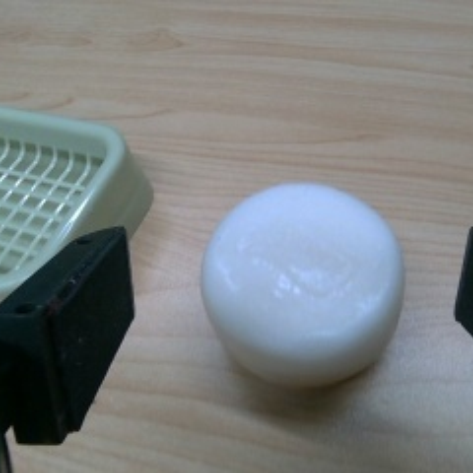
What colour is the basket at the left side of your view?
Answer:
Pale green
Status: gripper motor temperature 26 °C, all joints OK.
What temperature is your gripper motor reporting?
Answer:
My gripper motor is reporting 26 °C.
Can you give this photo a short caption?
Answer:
Gripper over a white rounded object
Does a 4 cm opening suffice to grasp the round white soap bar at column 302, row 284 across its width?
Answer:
No.
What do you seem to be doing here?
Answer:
I seem to be lining up my open gripper to pick up the round white object on the table.
